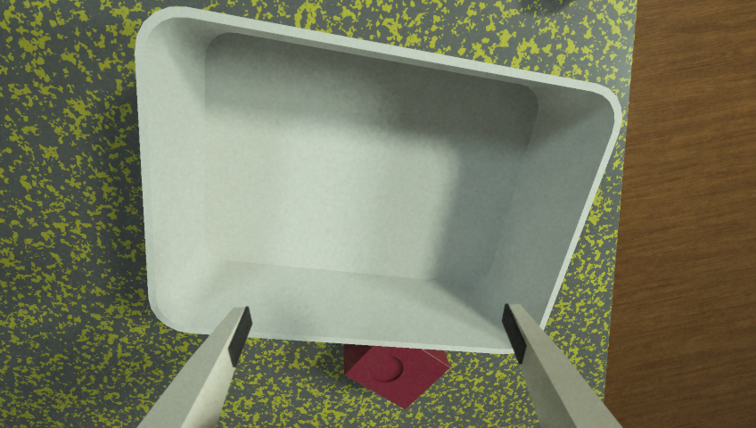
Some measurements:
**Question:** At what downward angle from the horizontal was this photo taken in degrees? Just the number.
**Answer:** 68

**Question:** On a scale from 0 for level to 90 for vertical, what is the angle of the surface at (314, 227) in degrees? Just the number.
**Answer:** 0

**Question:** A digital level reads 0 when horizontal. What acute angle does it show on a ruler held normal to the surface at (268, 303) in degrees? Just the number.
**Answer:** 0

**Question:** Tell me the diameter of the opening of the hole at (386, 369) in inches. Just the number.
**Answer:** 1.2

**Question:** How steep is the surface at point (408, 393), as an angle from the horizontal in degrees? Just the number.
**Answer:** 0

